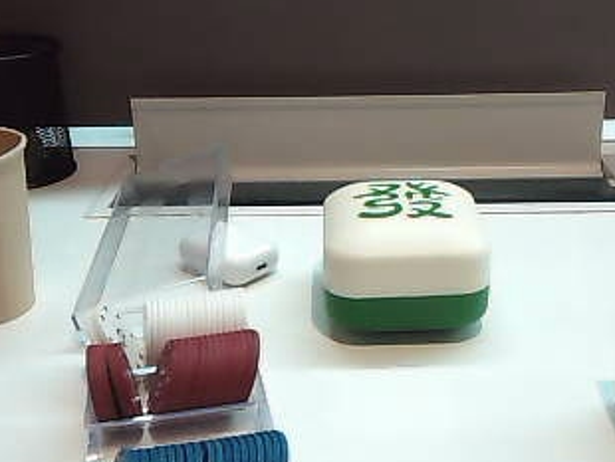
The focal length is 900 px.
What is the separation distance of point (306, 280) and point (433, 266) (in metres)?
0.115

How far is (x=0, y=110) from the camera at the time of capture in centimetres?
67.2

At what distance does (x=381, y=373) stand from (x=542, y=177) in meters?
0.302

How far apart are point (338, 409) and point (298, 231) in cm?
21.1

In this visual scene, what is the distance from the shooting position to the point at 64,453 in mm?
392

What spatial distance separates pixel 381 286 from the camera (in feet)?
1.463

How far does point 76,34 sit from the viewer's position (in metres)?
0.732

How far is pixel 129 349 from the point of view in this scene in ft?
1.354

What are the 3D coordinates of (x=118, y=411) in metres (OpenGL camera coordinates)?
(-0.081, -0.077, -0.383)

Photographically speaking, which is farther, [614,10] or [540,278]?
[614,10]

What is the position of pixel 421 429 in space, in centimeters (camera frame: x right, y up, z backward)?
(5.1, -8.8, -39.4)

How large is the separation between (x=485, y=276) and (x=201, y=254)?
0.570ft

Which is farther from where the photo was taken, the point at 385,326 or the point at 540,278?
the point at 540,278

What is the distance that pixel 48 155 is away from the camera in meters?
0.708

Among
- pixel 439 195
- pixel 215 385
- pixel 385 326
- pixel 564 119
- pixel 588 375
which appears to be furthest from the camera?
pixel 564 119

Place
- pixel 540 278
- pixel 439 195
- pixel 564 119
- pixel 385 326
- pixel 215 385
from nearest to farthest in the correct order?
pixel 215 385, pixel 385 326, pixel 439 195, pixel 540 278, pixel 564 119

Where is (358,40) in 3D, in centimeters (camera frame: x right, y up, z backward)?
(4.0, 15.0, -72.1)

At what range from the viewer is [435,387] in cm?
42.4

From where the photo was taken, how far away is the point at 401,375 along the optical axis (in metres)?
0.435

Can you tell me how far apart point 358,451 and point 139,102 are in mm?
411

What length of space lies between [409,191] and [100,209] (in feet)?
0.854

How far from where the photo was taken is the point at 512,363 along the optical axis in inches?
17.39

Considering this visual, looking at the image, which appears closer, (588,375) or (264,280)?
(588,375)
